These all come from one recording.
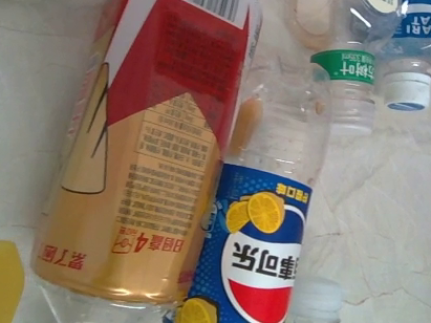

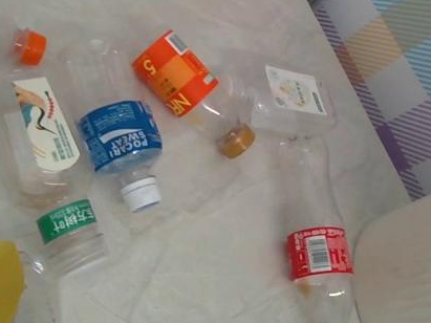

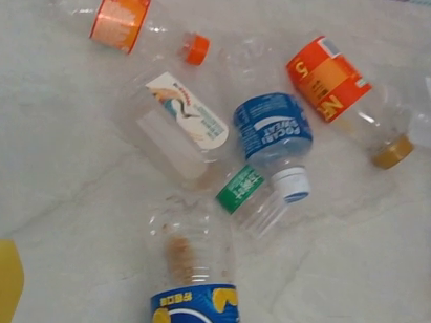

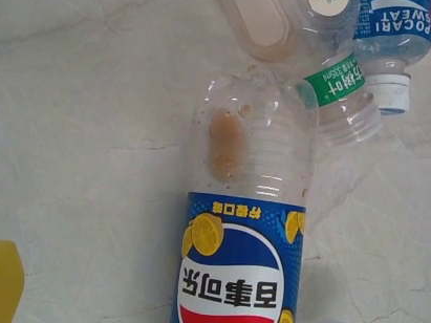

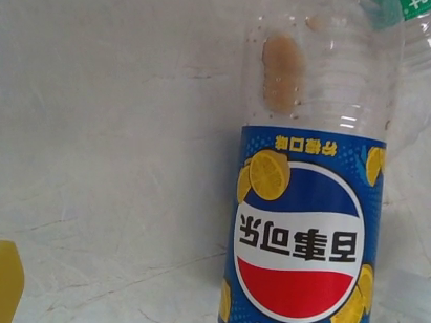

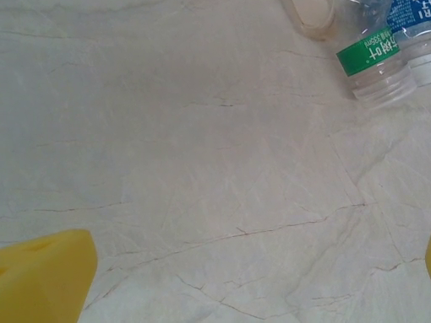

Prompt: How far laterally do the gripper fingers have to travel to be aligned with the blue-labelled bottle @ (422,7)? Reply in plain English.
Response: Probably 4.6 in to the right.

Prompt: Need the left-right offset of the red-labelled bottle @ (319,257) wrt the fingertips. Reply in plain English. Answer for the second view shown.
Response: About 3.7 in to the right, I think.

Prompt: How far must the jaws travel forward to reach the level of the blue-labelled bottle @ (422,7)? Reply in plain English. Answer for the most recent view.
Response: Estimated 7.1 in.

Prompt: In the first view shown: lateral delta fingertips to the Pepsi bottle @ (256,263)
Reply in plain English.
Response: Probably 0.5 in to the right.

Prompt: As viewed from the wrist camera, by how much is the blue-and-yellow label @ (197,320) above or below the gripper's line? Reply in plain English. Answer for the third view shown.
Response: Roughly 5.9 in down.

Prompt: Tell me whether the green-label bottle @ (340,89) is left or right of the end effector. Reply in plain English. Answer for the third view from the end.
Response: The answer is right.

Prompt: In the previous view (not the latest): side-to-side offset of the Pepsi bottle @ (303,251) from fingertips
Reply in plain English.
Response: 1.0 in to the right, roughly.

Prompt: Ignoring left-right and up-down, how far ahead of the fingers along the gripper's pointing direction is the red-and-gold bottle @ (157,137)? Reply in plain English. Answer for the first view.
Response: Around 2.5 in forward.

